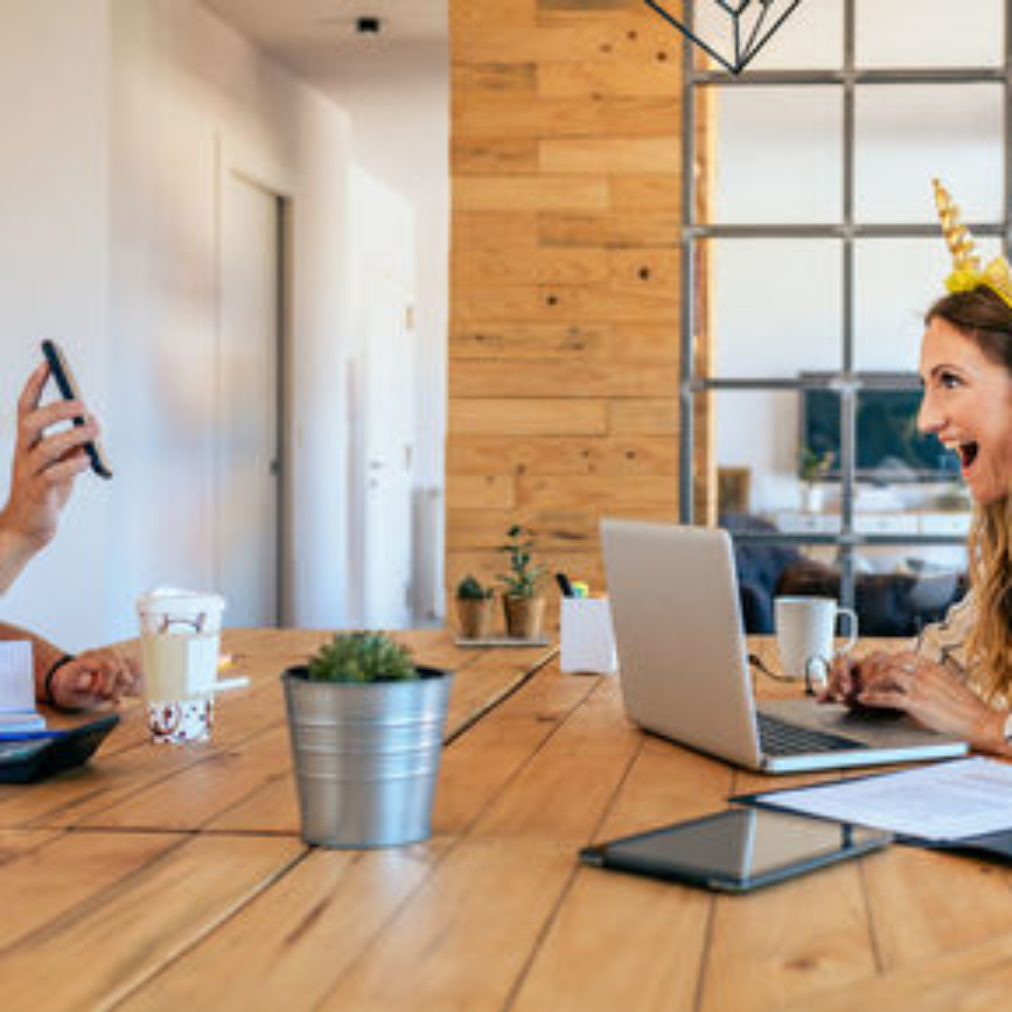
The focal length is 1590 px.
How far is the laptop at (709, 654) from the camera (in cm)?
152.1
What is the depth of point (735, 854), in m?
1.091
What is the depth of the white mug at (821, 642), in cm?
202.0
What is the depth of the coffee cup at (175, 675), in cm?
152.9
